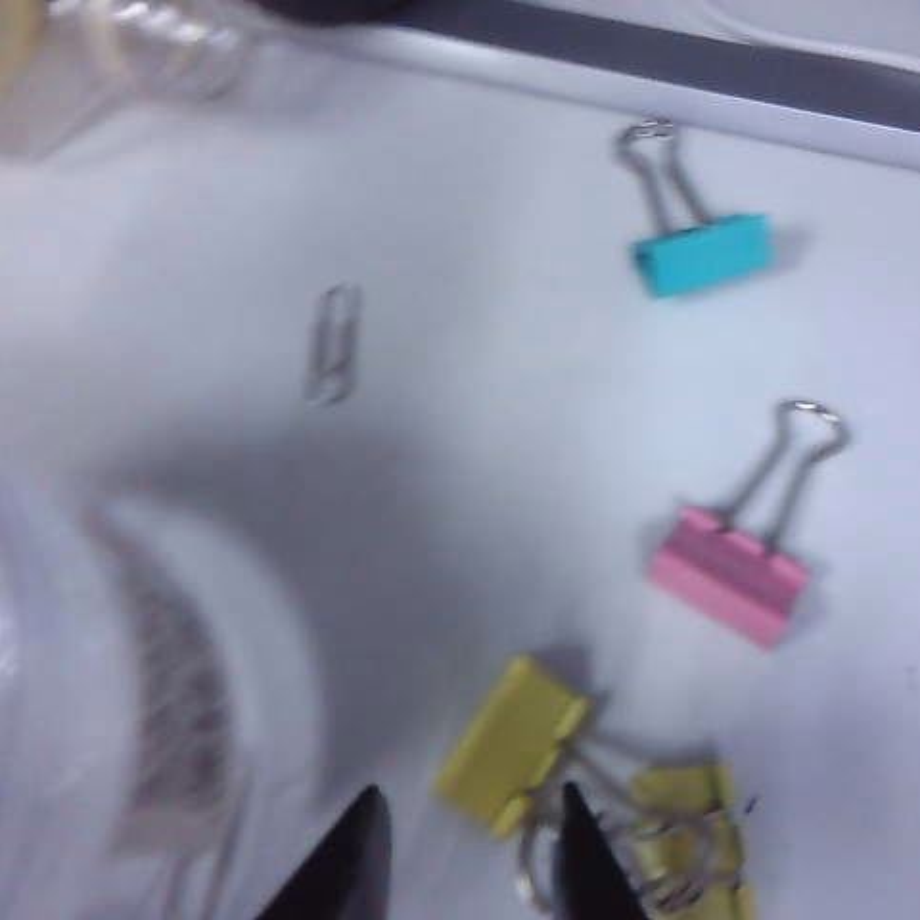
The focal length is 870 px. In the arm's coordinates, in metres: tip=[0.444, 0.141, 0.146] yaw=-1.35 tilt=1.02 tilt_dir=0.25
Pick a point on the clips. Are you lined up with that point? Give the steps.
Clips: at (514, 744)
Going straight down, the gripper lands at: (523, 833)
Gap right in the image ≈ -0.002 m
Gap up in the image ≈ 0.014 m
Image right, in the arm's axes = (cos(yaw), sin(yaw)) = (cos(-1.35), sin(-1.35)) = (0.219, -0.976)
Image up, in the arm's axes = (-sin(yaw), cos(yaw)) = (0.976, 0.219)
Move = gap right × image right + gap up × image up = -0.002 × (0.219, -0.976) + 0.014 × (0.976, 0.219) = (0.013, 0.005) m
New position = tip + move = (0.444, 0.141) + (0.013, 0.005) = (0.457, 0.146) m
Distance to move = √(0.013² + 0.005²) = 0.014 m
Lined up (within 0.02 m)? 0.014 < 0.02, so yes
